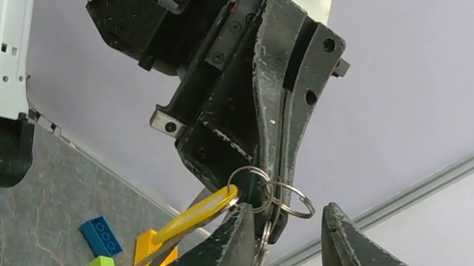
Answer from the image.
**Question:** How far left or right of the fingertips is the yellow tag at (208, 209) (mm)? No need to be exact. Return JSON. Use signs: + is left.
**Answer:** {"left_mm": 34}

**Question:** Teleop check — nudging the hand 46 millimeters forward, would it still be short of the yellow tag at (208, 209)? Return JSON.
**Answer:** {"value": false}

